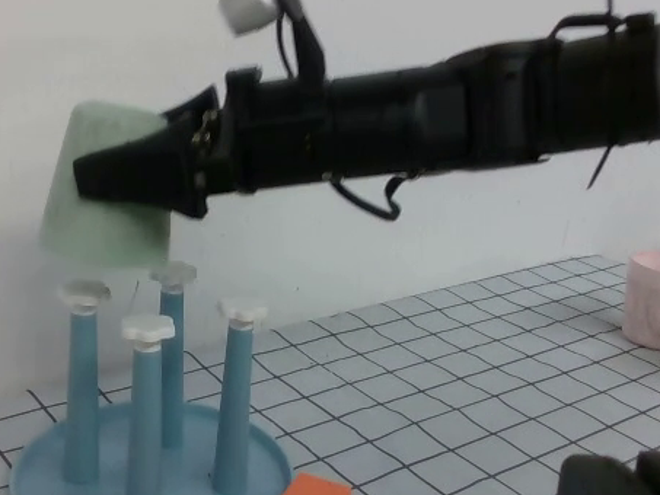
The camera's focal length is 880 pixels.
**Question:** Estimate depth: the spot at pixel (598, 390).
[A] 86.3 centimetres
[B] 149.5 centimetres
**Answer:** A

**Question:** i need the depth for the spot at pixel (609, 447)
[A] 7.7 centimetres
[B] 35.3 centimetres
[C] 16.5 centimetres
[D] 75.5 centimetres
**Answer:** D

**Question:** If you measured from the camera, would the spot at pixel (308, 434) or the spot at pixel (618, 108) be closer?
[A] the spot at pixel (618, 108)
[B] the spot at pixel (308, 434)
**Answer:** A

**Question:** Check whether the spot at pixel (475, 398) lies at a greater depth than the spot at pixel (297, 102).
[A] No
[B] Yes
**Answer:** B

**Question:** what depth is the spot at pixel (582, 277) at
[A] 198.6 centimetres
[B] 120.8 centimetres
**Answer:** B

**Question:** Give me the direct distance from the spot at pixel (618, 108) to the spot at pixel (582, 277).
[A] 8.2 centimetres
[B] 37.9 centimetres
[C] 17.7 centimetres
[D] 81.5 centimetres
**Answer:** D

